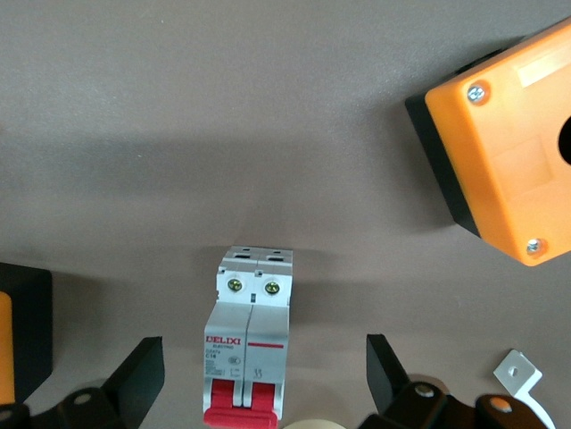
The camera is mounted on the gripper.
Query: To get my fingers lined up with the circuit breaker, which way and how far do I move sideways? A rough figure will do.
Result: Left: 5 millimetres.
